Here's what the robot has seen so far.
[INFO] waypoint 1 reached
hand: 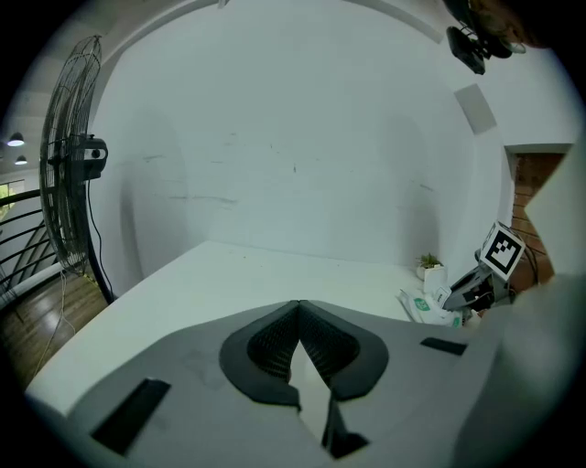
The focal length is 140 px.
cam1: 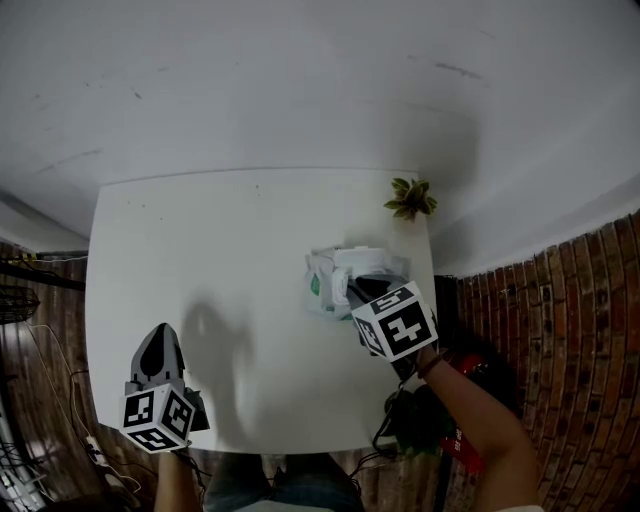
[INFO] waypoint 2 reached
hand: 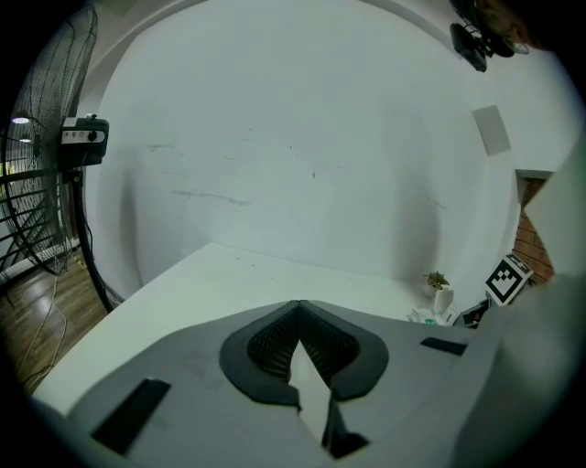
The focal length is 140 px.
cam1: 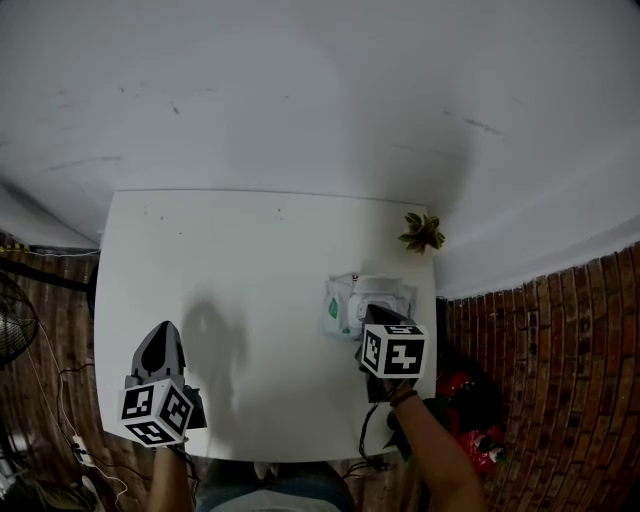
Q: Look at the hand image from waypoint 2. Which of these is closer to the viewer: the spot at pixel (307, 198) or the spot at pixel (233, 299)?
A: the spot at pixel (233, 299)
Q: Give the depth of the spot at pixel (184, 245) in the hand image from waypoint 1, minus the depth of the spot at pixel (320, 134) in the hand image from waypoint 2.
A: 111 millimeters
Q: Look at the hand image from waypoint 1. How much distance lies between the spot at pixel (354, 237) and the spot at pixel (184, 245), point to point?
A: 583 millimeters
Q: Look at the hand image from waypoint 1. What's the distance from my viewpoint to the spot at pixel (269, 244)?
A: 418 millimeters
